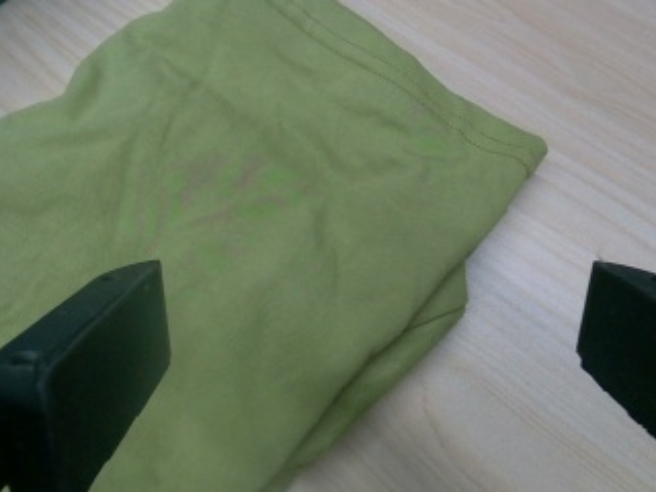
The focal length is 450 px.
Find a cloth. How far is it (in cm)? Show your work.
Pixel: (238, 224)
Edges: (8, 115), (399, 378)
Apparent size = √((399 − 8)² + (378 − 115)²) = 471 px
True size ≈ 19.0 cm
Distance from the camera = focal length × true size ÷ apparent size = 450 × 19.0 ÷ 471 = 18.2 cm
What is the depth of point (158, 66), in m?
0.20
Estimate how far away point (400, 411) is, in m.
0.16
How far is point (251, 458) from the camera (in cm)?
13.6
